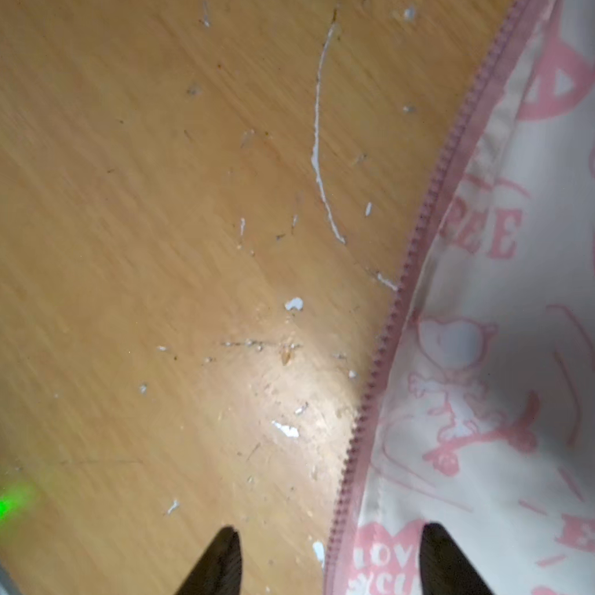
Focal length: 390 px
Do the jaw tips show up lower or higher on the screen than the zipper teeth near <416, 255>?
lower
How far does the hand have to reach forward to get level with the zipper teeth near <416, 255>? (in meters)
~0.060 meters
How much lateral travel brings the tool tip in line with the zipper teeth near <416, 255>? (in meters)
right by 0.031 meters
